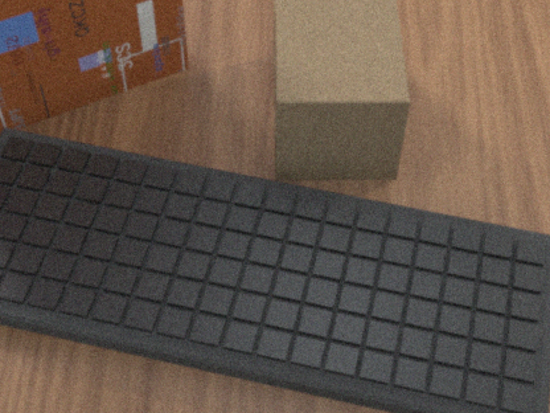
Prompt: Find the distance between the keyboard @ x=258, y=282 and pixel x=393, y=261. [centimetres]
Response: 8

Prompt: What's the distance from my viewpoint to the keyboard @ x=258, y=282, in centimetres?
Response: 56

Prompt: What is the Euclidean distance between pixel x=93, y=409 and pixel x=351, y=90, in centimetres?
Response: 23

